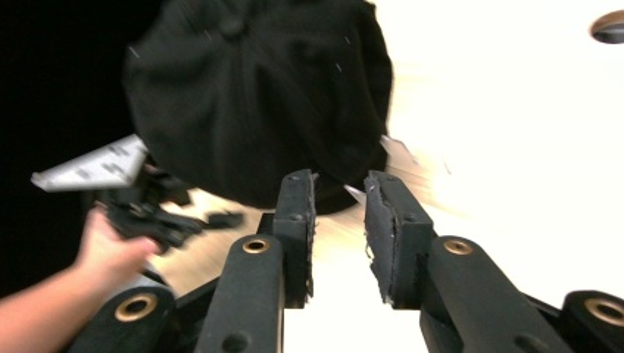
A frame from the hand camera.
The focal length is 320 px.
<question>How far into the scene is the surface at (483,212), counting from the camera? Roughly is fine.</question>
<answer>The surface at (483,212) sits about 31 cm away.</answer>
<question>is the surface at (227,286) more distant from the lens than the surface at (565,24)</question>
<answer>No</answer>
<question>How far into the scene is the surface at (479,105), counting from the camera? Roughly is fine.</question>
<answer>Estimated at 37 cm.</answer>
<question>Estimate how far from the lens the surface at (311,149) is. Roughly is fine.</question>
<answer>It's roughly 22 cm from the lens.</answer>
<question>Estimate depth: the surface at (474,62). Roughly is fine.</question>
<answer>Depth: 40 cm.</answer>
